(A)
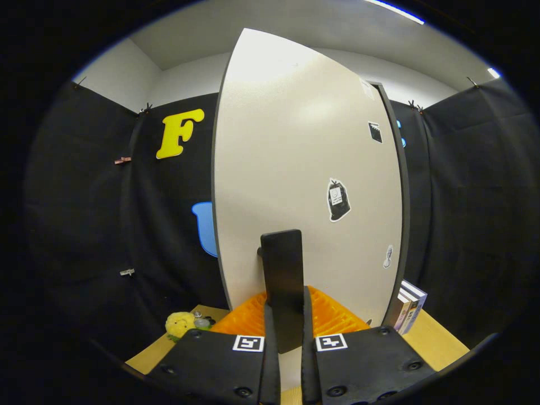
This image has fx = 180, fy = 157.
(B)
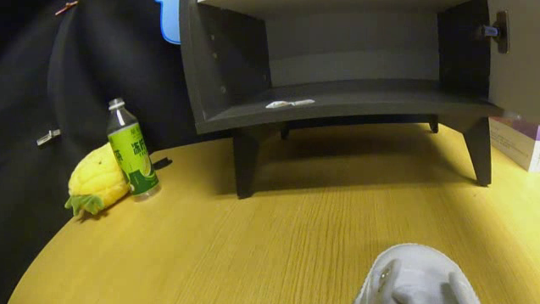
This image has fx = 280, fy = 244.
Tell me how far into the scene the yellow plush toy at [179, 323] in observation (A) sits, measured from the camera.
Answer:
19.2 inches.
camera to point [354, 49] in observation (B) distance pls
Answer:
20.1 inches.
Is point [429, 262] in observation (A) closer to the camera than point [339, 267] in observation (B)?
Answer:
No.
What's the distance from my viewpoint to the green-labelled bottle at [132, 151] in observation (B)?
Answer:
18.9 inches.
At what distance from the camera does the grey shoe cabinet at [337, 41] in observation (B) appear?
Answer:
20.1 inches.
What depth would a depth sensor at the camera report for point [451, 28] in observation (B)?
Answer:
14.5 inches.
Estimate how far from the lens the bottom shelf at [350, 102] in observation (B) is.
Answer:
11.5 inches.
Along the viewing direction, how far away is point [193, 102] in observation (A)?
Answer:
32.1 inches.
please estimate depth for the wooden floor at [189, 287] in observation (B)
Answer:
9.4 inches.
